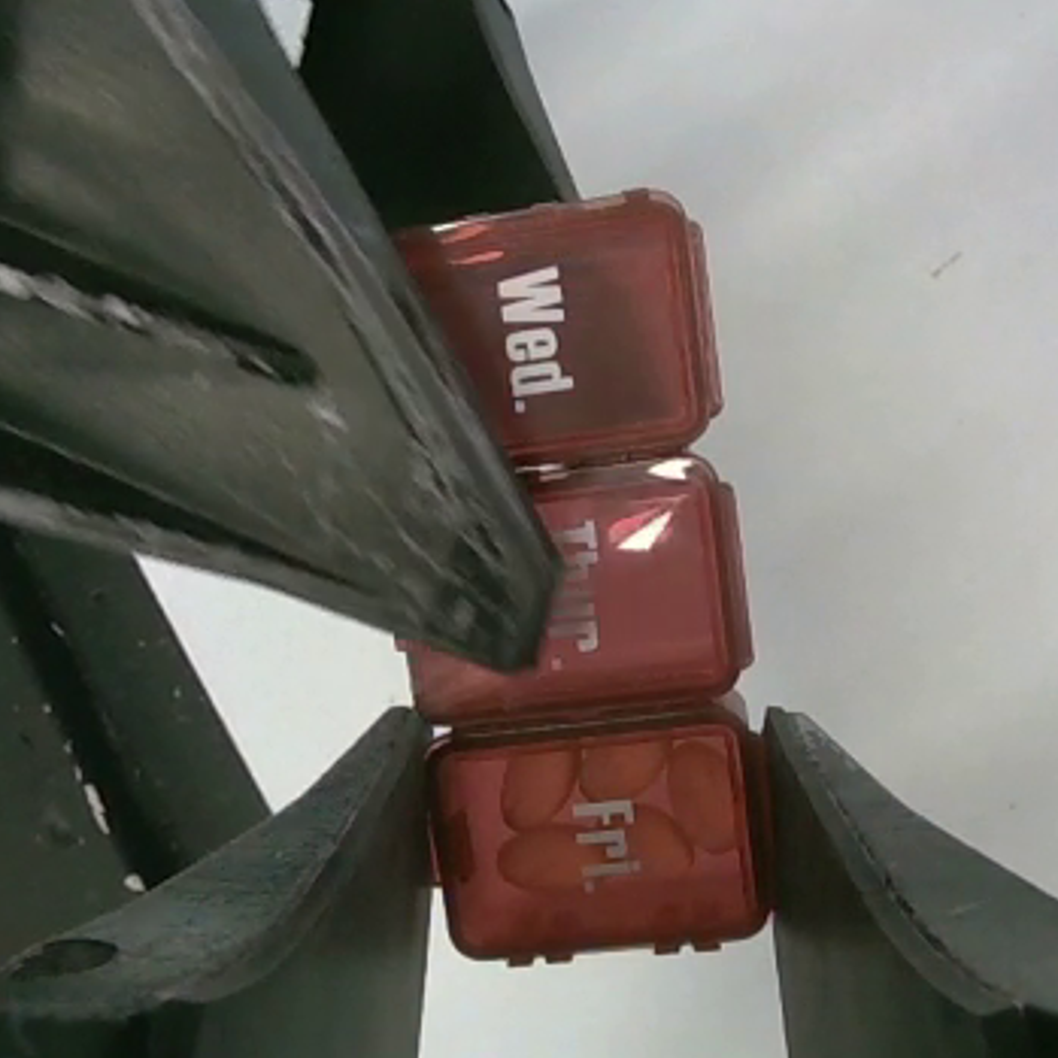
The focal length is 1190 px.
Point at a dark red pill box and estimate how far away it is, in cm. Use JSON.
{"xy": [571, 304], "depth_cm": 13.2}
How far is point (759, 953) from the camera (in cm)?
29.4
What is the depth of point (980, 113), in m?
0.331
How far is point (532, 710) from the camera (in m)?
0.139
